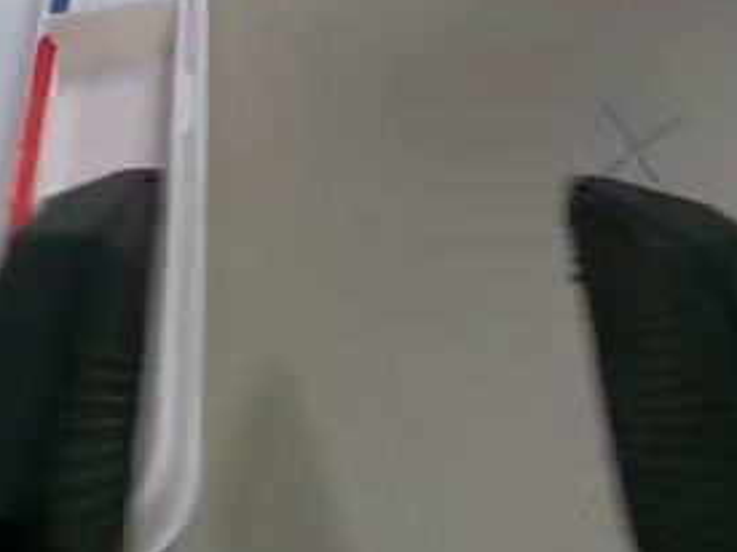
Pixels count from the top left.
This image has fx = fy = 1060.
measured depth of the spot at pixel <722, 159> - 20.4 cm.
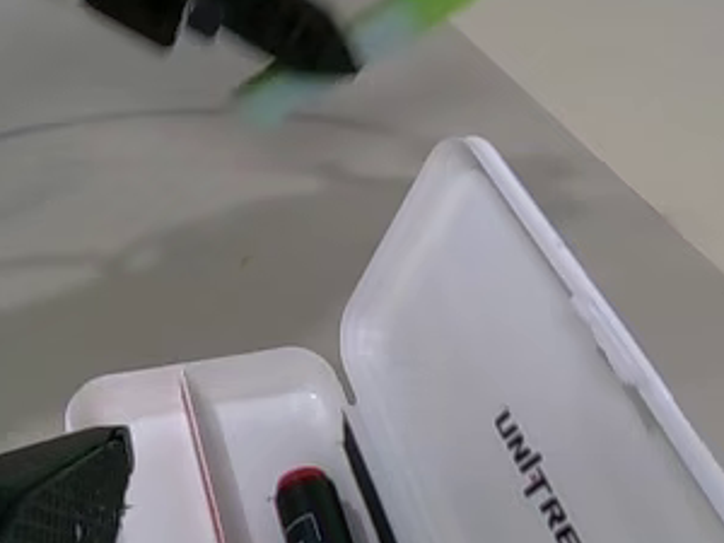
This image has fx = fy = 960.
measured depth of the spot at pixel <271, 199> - 40.5 cm.
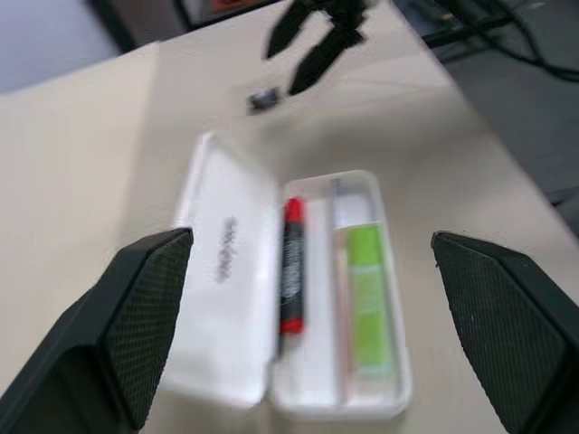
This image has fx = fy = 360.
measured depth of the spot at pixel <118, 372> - 6.0 cm.
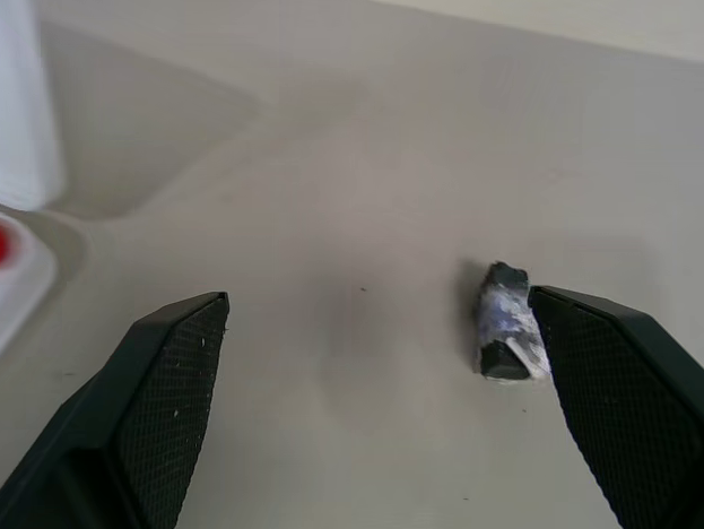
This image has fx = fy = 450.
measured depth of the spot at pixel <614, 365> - 7.3 cm.
